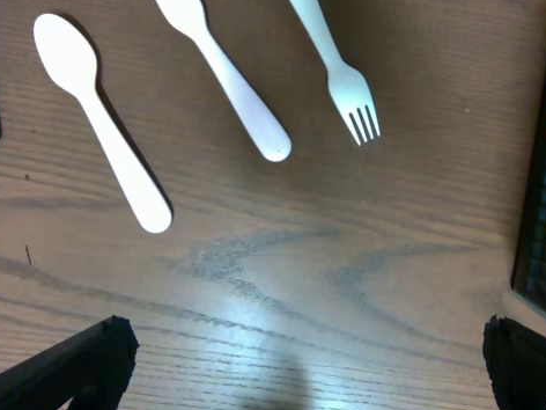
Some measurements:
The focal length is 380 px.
In camera coordinates, the point at (184, 156) has a depth of 0.271 metres.
The depth of the point at (49, 126) is 0.274 metres.
From the lens, the point at (323, 200) is about 0.268 metres away.
The photo places the point at (148, 151) at a depth of 0.272 metres.
